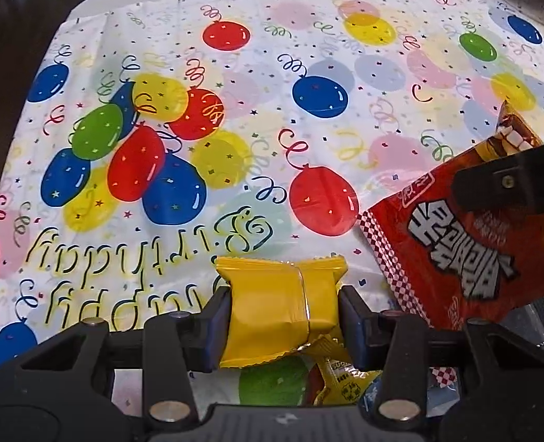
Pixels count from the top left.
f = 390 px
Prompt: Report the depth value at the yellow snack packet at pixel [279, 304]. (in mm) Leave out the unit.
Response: 141

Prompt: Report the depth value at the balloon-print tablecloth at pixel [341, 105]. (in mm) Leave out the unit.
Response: 267

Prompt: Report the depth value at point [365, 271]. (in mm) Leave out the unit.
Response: 204

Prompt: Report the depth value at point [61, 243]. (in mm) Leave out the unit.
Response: 217

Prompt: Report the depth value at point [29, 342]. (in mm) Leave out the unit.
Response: 186

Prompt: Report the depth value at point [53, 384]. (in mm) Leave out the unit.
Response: 63

